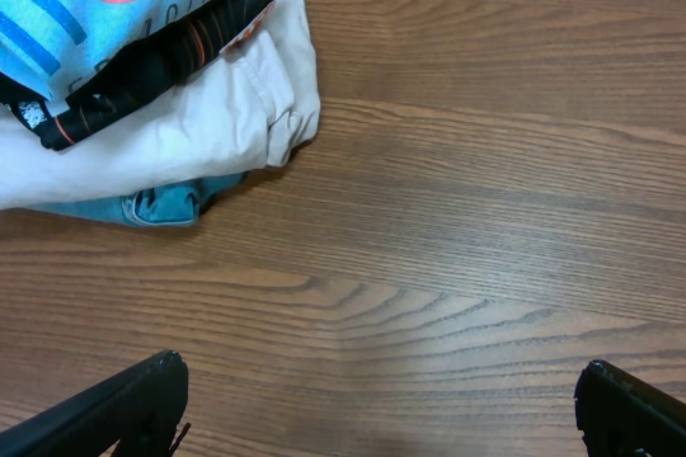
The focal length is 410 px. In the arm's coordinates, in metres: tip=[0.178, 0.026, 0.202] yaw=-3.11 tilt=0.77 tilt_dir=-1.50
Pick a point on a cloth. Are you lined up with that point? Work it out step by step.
Cloth: at (221, 127)
Spot straight below the gripper: (391, 366)
Offset right in the image ~ -0.118 m
Offset up in the image ~ 0.156 m
Image right, in the arm's axes = (cos(yaw), sin(yaw)) = (cos(-3.11), sin(-3.11)) = (-1.000, -0.032)
Image up, in the arm's axes = (-sin(yaw), cos(yaw)) = (0.032, -1.000)
Move = offset right * image right + offset up * image up = -0.118 * (-1.000, -0.032) + 0.156 * (0.032, -1.000) = (0.123, -0.152) m
Target = tip + move = (0.178, 0.026) + (0.123, -0.152) = (0.301, -0.126) m
Distance to move = sqrt(0.123**2 + (-0.152)**2) = 0.196 m
Lined up (within 0.02 m)? 0.196 >= 0.02, so no
